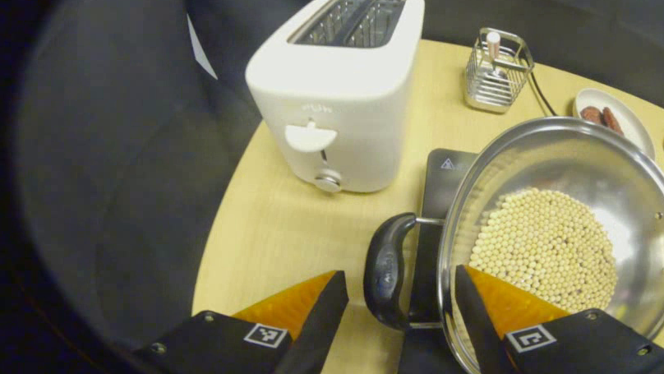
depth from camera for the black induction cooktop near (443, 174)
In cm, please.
24.1

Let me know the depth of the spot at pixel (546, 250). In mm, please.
175

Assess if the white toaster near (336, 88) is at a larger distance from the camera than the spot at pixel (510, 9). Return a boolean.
False

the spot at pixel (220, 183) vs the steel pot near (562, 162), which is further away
spot at pixel (220, 183)

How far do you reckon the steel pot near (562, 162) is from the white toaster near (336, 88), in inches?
9.0

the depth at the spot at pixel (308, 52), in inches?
6.7

